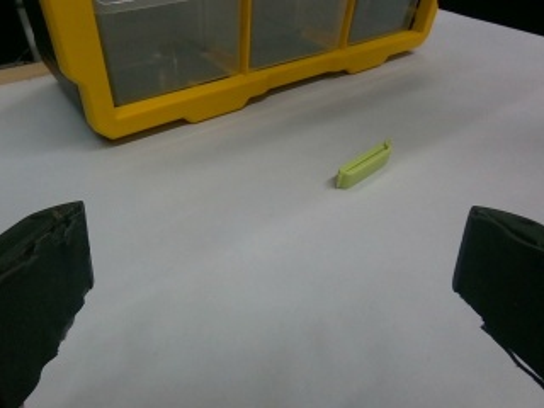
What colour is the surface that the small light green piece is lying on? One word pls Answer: White
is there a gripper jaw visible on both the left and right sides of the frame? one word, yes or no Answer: Yes
Estimate the real-world distance between pixel <317, 318> and the small green clip at pixel <364, 164>. Measure in mm. Answer: 122 millimetres
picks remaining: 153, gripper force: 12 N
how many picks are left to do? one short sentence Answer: There are 153 picks remaining.
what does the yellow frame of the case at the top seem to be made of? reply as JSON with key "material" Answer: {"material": "plastic"}
Depth order question: does pixel <488, 96> come after the small green clip at pixel <364, 164> going away from the camera? Reply YES or NO. Answer: YES
How far does the camera sit from pixel <238, 232>, in mm? Answer: 217 millimetres
